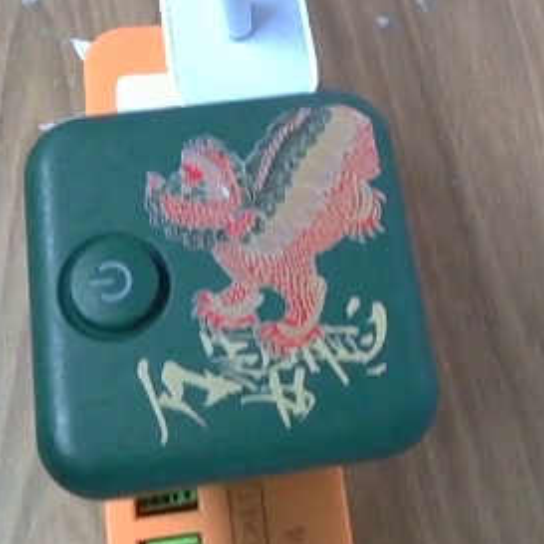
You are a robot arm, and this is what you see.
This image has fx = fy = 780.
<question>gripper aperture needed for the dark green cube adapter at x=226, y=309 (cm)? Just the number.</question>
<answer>5.5</answer>
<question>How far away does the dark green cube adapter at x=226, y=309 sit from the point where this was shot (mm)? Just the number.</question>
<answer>110</answer>
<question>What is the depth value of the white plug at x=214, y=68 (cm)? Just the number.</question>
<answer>14.3</answer>
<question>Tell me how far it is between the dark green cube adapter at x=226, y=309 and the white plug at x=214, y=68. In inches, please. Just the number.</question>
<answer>2.1</answer>
